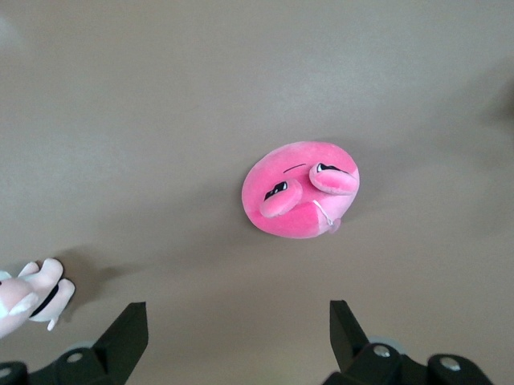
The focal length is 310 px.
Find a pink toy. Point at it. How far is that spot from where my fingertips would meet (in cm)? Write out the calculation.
Where the fingertips would meet: at (238, 306), depth: about 16.4 cm
Pink toy: at (300, 188), depth: about 39.0 cm
Forward = object depth - fingertip depth = 39.0 - 16.4 = 22.6 cm
Right of the fingertips: about 6.3 cm
Down from the fingertips: about -6.6 cm
Distance = sqrt(forward^2 + right^2 + down^2) = sqrt(22.6^2 + 6.3^2 + (-6.6)^2) = 24.4 cm
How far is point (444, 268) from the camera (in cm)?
58.2
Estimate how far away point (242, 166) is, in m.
0.577
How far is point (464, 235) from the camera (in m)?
0.567
